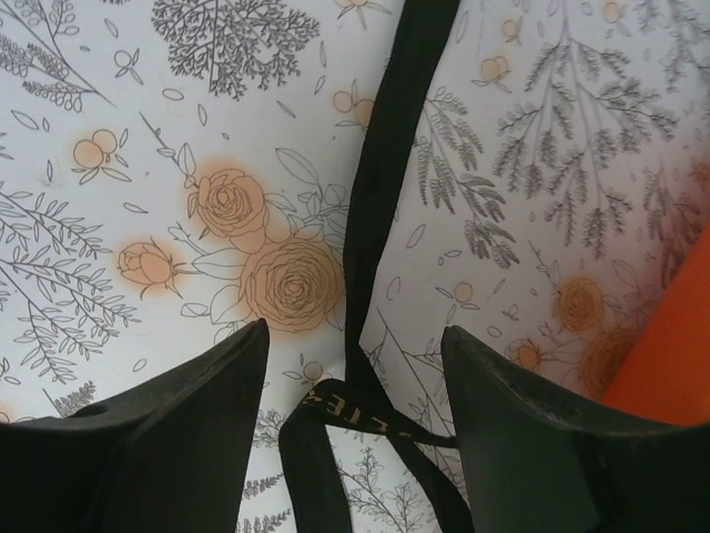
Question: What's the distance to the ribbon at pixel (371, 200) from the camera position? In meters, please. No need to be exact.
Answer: about 0.18 m

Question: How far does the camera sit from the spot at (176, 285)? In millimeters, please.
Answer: about 171 mm

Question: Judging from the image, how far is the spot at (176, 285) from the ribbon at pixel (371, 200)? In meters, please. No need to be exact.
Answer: about 0.09 m

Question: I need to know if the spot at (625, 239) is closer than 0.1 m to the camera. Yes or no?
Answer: no

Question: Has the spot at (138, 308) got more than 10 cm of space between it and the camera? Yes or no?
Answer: yes

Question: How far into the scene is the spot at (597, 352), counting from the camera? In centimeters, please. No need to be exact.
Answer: about 22 cm

